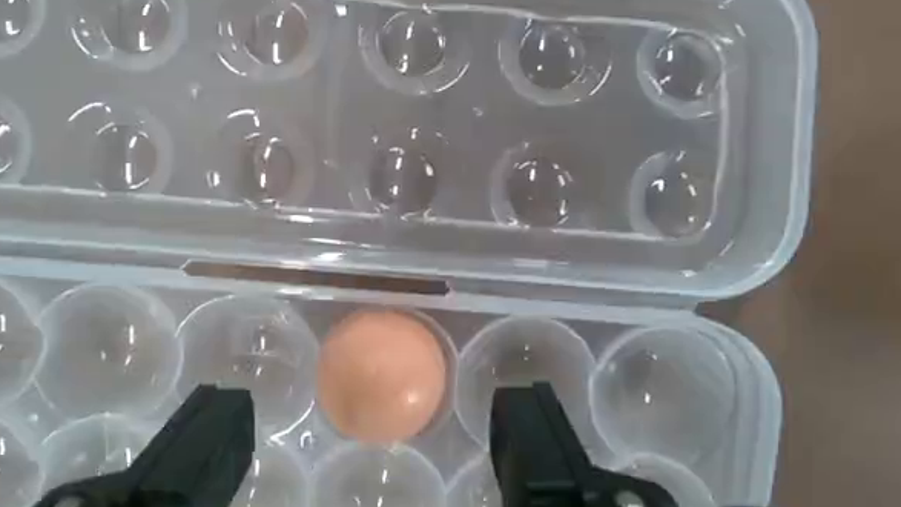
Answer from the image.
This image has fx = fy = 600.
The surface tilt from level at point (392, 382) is 14°.
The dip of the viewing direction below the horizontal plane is 75°.
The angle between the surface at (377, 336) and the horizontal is 44°.
